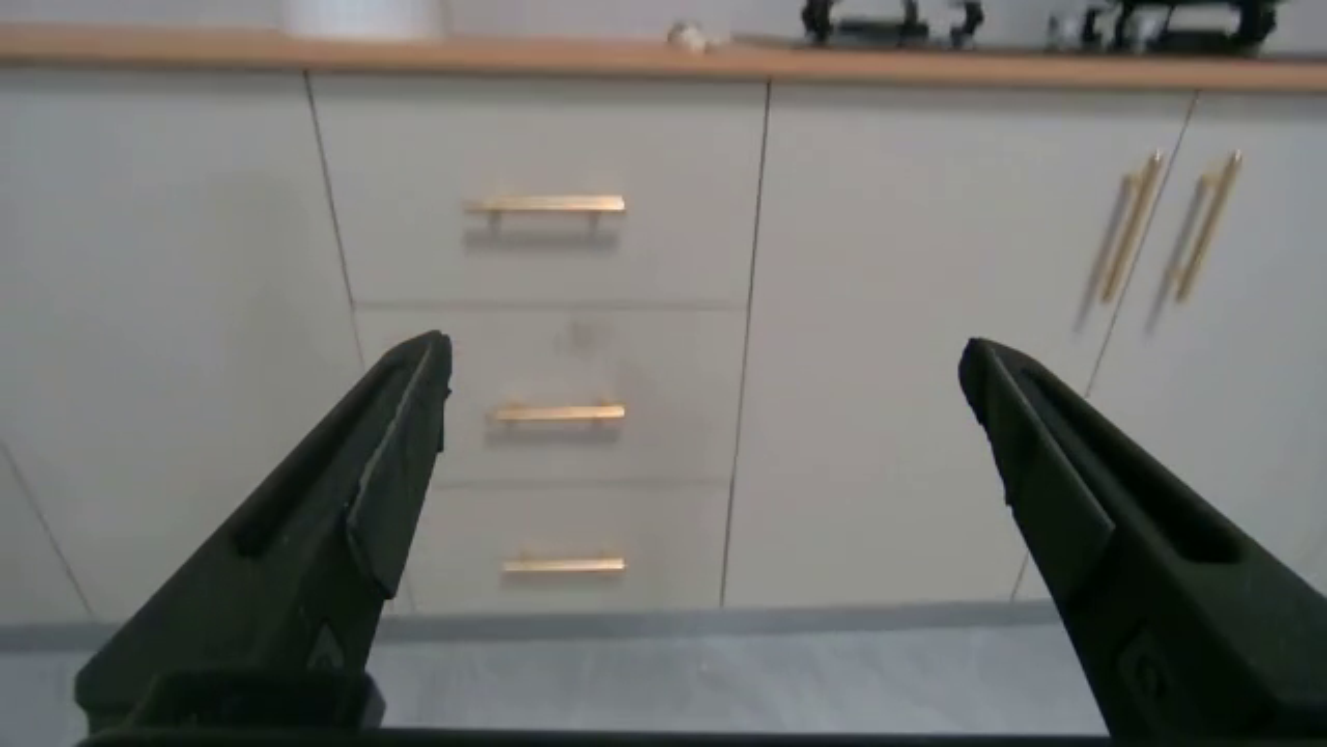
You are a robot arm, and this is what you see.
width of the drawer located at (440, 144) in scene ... 211 millimeters
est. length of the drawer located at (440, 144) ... 401 millimeters
